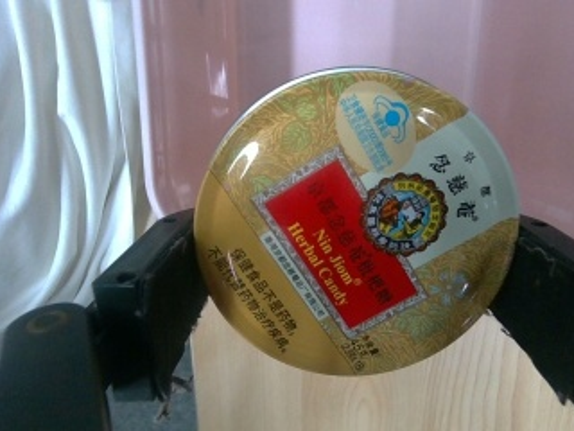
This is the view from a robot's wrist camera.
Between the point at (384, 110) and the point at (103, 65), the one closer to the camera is the point at (384, 110).
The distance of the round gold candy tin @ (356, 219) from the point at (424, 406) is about 275 millimeters.
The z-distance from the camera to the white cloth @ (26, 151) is 246 millimeters.
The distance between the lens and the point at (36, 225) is 263 millimeters.
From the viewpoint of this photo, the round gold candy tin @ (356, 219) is 76 millimeters away.
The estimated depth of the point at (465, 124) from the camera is 70 millimeters.
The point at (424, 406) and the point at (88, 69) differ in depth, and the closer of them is the point at (88, 69).
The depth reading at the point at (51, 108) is 244 millimeters.
